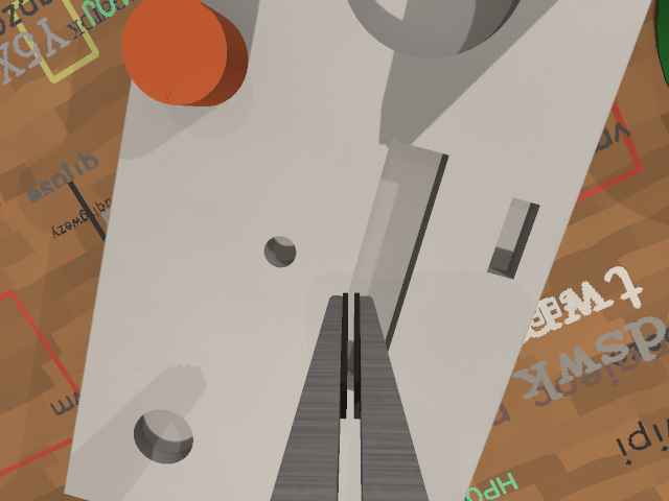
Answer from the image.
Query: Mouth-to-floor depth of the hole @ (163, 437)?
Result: 0.6 centimetres
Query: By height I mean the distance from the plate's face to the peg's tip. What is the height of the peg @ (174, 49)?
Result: 1.9 centimetres
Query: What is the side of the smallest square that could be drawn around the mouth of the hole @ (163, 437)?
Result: 1.7 centimetres
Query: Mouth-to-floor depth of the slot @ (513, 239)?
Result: 0.8 centimetres
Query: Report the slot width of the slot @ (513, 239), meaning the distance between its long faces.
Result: 0.7 centimetres
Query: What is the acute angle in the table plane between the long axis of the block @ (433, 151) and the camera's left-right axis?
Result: 75 deg
